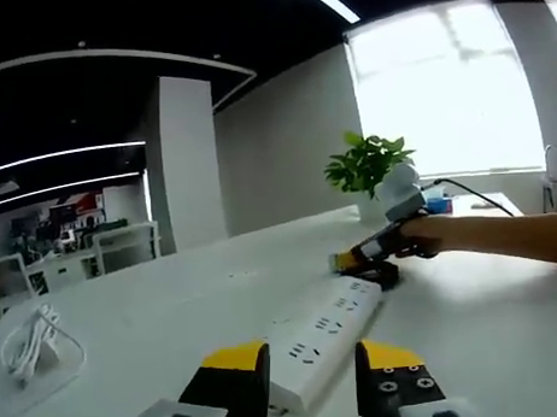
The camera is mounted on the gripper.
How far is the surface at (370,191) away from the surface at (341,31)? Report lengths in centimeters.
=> Approximately 244.3 centimeters.
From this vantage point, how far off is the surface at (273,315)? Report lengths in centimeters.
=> About 31.4 centimeters.
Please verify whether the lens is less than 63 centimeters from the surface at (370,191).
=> no
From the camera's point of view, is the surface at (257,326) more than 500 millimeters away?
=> no
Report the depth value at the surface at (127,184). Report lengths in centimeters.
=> Depth: 474.2 centimeters.
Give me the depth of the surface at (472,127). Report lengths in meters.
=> Roughly 1.672 meters.
